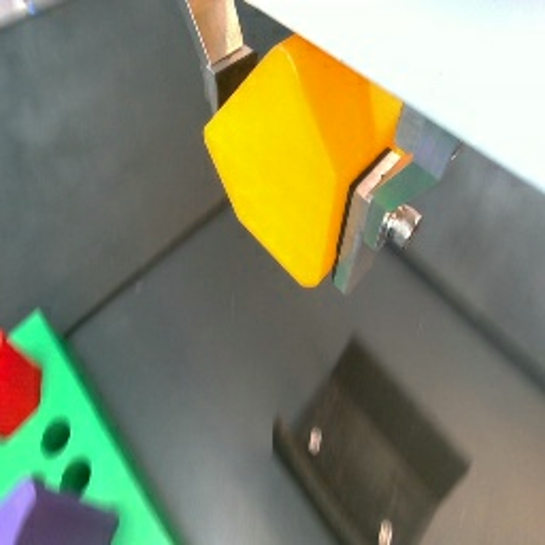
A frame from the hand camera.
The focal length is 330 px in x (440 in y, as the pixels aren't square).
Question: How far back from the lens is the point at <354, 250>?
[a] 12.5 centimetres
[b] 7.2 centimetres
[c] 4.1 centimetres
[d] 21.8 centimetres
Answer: a

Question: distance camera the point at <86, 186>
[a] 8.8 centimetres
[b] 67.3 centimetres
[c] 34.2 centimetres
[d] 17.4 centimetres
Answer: c

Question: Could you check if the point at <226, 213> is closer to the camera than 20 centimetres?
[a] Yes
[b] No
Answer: b

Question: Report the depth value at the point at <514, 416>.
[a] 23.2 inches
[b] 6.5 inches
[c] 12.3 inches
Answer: c

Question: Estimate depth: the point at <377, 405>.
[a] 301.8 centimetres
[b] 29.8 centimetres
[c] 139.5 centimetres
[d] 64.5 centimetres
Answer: b

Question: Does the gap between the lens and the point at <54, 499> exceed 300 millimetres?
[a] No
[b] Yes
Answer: a

